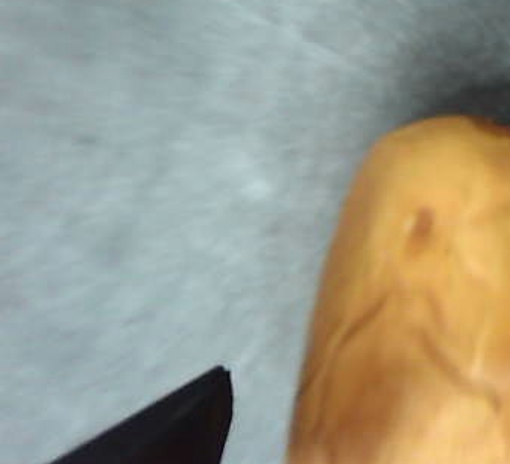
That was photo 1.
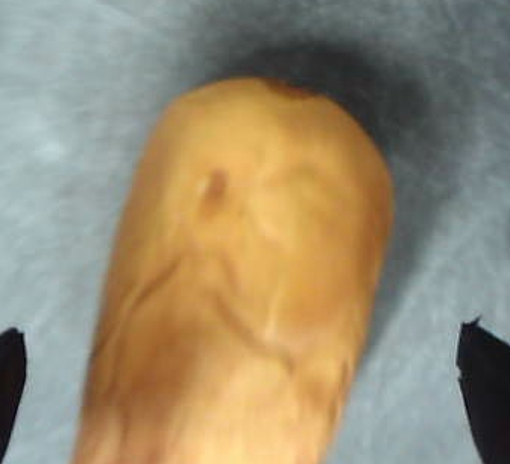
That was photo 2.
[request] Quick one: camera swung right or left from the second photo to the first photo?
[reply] Left.
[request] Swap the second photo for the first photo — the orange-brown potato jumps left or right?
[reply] Right.
